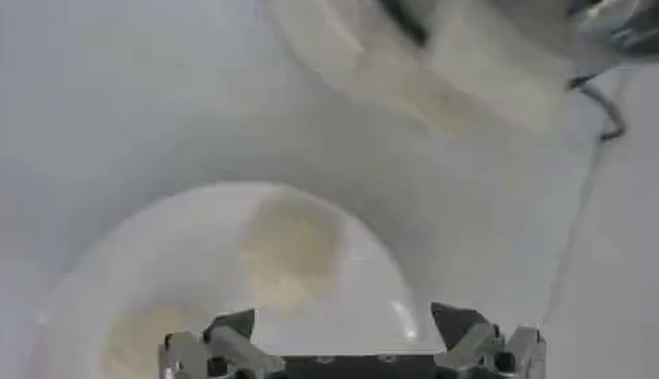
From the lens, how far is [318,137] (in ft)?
1.267

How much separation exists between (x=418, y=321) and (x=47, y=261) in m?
0.301

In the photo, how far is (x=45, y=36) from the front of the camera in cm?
31.6

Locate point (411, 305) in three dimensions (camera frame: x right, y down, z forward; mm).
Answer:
(73, 103, 385)

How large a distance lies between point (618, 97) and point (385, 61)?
0.394m

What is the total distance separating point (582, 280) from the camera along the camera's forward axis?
465 millimetres

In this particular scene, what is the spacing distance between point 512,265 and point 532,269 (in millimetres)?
27

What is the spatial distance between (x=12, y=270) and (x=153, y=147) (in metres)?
0.129

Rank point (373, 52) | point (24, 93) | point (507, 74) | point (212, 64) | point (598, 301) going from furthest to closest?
1. point (598, 301)
2. point (212, 64)
3. point (24, 93)
4. point (373, 52)
5. point (507, 74)

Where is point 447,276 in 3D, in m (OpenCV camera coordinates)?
(0.114, 0.084, 0.419)

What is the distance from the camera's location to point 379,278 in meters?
0.379

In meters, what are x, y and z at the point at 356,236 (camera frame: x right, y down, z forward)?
(0.023, 0.040, 0.373)

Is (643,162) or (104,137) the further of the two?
(643,162)

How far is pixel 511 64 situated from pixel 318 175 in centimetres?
20.4

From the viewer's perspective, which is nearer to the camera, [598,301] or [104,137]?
[104,137]

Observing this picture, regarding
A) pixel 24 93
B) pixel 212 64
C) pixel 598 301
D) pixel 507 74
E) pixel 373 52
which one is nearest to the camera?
pixel 507 74

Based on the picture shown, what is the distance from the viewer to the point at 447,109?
267mm

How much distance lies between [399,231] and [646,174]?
32.1 centimetres

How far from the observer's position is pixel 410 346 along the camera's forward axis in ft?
1.262

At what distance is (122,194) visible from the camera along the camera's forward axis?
0.328 m

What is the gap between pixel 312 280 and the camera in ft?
1.214

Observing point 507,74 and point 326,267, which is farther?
point 326,267

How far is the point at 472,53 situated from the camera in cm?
20.3
